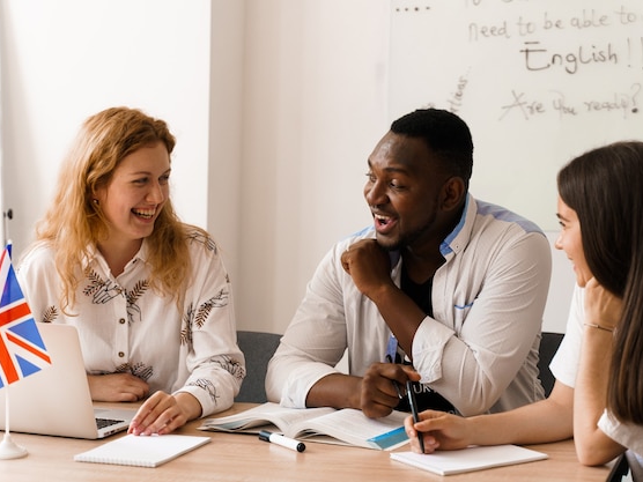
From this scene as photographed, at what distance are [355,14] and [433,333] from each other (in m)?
1.82

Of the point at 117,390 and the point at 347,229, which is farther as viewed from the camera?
the point at 347,229

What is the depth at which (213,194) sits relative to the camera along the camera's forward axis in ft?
11.6

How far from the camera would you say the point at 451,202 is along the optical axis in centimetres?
234

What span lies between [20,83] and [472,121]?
5.84ft

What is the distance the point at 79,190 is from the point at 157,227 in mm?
222

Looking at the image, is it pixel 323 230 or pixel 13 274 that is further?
pixel 323 230

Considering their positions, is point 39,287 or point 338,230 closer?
point 39,287

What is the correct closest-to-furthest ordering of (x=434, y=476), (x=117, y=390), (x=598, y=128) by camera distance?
(x=434, y=476), (x=117, y=390), (x=598, y=128)

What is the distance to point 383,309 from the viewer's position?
2214 millimetres

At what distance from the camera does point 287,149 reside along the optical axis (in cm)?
372

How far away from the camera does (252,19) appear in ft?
12.2

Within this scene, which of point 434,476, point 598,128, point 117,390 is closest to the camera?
point 434,476

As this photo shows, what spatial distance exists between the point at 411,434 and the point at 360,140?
2.02 metres

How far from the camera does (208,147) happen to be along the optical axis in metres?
3.49

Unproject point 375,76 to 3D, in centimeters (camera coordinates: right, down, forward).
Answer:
(21, -63, 358)

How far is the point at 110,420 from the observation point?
1959 mm

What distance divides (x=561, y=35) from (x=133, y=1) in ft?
5.22

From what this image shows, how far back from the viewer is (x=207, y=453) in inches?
68.2

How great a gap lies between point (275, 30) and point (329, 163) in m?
0.57

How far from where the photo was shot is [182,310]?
2.33 metres

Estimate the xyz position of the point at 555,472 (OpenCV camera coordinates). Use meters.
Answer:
(0.41, 0.40, 1.63)

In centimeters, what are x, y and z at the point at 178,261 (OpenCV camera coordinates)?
(-36, 5, 234)
